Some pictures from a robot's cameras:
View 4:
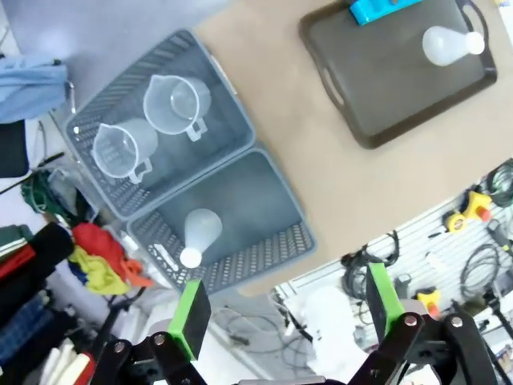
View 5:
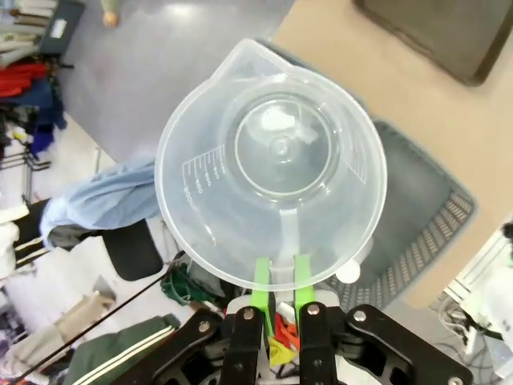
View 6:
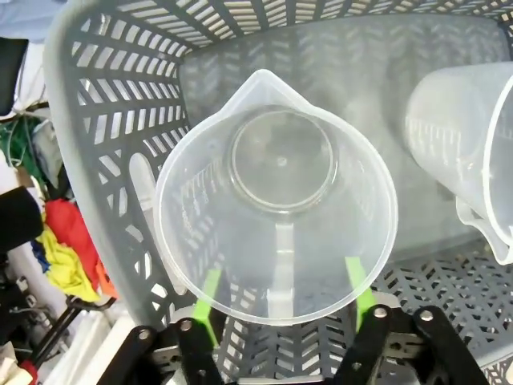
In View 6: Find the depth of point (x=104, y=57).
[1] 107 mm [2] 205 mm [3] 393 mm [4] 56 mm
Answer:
[1] 107 mm
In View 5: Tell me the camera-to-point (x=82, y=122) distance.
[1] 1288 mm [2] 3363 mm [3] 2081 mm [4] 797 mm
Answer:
[3] 2081 mm
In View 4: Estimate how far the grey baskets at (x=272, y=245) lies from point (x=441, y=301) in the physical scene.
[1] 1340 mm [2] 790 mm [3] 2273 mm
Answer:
[2] 790 mm
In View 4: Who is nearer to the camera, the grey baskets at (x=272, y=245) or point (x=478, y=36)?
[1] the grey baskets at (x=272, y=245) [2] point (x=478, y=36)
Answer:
[2] point (x=478, y=36)
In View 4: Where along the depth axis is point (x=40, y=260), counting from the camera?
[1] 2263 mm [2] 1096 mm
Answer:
[2] 1096 mm
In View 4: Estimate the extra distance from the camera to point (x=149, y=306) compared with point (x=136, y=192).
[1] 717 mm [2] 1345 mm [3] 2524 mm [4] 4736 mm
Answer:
[2] 1345 mm
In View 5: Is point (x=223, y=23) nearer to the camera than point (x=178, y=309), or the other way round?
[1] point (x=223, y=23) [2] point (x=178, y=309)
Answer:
[1] point (x=223, y=23)
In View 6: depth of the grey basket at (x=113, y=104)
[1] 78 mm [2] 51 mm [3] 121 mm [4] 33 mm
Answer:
[3] 121 mm
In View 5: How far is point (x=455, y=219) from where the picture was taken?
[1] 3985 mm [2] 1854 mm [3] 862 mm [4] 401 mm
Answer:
[4] 401 mm
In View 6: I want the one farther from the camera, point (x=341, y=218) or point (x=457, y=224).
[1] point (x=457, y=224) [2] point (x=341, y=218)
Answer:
[1] point (x=457, y=224)
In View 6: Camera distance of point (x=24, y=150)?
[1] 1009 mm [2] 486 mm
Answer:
[1] 1009 mm
